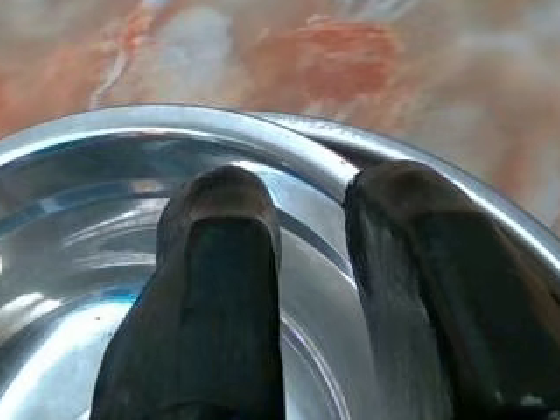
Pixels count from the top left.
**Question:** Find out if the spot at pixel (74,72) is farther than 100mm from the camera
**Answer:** Yes

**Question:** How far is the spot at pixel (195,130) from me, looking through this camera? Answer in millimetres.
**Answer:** About 154mm from the camera.

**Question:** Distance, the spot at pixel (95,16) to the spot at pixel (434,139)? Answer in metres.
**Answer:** About 0.145m apart.

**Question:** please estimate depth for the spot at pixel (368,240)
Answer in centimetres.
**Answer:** Roughly 9.3cm.

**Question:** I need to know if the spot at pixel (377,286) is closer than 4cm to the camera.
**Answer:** No

